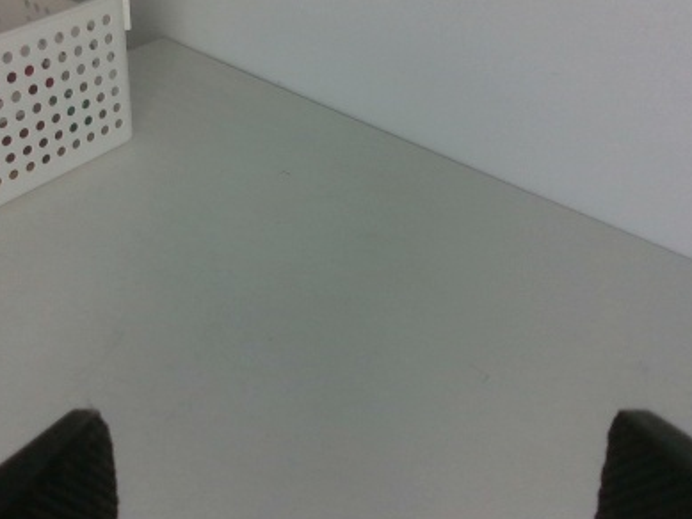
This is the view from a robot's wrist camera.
Out of pixel (577, 477) and pixel (72, 31), which one is the farther away?
Pixel (72, 31)
Tell me the distance between the camera and pixel (56, 9).
74.7cm
What depth would a depth sensor at the camera report for pixel (687, 0)?
55.1cm
If you stretched a string from pixel (56, 9) straight to pixel (48, 214), how long would it be?
22.4cm
Is it pixel (100, 132) or pixel (410, 299) that's farther from the camera?
Pixel (100, 132)
Tell me the distance from the viewpoint to pixel (48, 214).
64.9cm
Measure the straight-line distance from pixel (72, 31) to pixel (100, 132).
10.7cm
